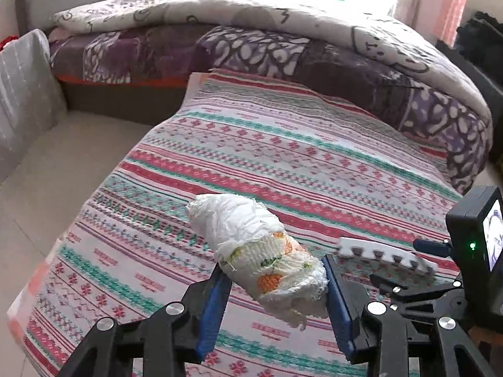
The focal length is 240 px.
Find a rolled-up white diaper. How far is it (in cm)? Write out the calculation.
Location: (253, 248)
Edge pixels: (235, 283), (286, 232)
Span in pixels = √((286 - 235)² + (283 - 232)²) = 72 px
Physical span ≈ 3.1 cm
Distance from the camera = focal length × physical span / span in pixels = 240 × 3.1 / 72 = 10.3 cm
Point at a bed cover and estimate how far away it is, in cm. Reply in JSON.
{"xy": [335, 171], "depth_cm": 36.1}
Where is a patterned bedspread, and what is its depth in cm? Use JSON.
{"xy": [156, 55], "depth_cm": 53.6}
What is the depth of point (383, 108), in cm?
47.7
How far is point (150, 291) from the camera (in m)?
0.229
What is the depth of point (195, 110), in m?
0.418
